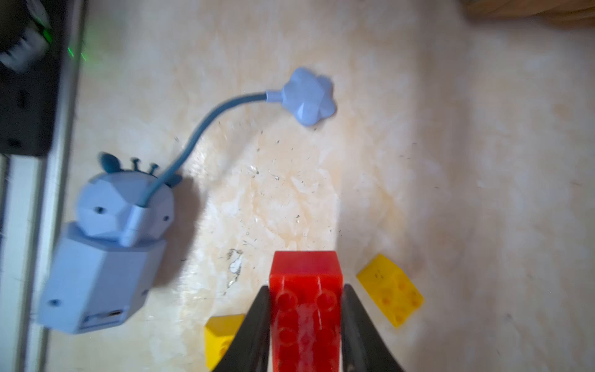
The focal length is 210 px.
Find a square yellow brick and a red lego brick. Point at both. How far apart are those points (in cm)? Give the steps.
Square yellow brick: pixel (389, 287), depth ~ 16.0 cm
Red lego brick: pixel (306, 276), depth ~ 8.8 cm
Difference in the image plane ~ 7.6 cm
Depth difference = 16.0 - 8.8 = 7.2 cm
Total distance = sqrt(difference in the image plane**2 + depth difference**2) = sqrt(7.6**2 + 7.2**2) = 10.5 cm
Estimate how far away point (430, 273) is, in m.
0.20
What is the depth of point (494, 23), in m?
0.21
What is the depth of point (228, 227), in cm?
19.3
